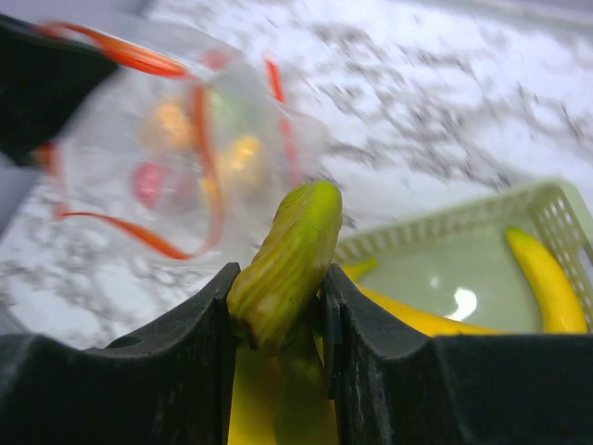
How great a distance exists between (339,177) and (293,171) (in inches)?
2.57

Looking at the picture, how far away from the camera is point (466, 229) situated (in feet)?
1.328

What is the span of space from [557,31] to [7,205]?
2.944 ft

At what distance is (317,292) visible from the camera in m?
0.132

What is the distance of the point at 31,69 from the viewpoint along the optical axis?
19.6cm

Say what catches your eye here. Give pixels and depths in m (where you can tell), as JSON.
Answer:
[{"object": "red-pink fruit", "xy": [148, 180]}, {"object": "loose banana", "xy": [547, 278], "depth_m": 0.347}]

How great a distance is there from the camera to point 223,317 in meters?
0.103

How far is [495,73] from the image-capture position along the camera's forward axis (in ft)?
1.482

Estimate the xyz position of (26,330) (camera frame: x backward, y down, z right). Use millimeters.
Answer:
(-566, 167, -427)

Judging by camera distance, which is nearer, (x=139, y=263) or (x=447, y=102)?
(x=447, y=102)

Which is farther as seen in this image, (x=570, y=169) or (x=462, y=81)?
(x=462, y=81)

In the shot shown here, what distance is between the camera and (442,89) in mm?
466

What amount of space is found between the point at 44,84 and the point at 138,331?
0.194 metres

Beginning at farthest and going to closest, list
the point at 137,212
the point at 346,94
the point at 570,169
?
the point at 137,212 > the point at 346,94 > the point at 570,169

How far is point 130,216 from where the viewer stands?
1.842ft

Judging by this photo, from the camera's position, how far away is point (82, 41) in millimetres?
220

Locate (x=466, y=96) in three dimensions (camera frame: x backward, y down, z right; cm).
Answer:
(-45.5, -16.0, 21.1)

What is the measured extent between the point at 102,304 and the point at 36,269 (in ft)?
0.514
